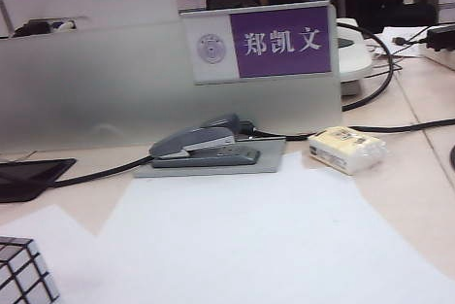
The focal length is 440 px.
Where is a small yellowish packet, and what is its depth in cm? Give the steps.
Position in the image: (346, 148)
Edge pixels: (311, 135), (379, 163)
Apparent size = √((379 - 311)² + (163 - 135)²) = 74 px
Real size ≈ 8.6 cm
Depth = focal length · real size / apparent size = 440 · 8.6 / 74 = 51.1 cm
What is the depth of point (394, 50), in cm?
94.0
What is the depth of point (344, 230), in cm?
40.0
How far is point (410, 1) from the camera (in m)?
3.559
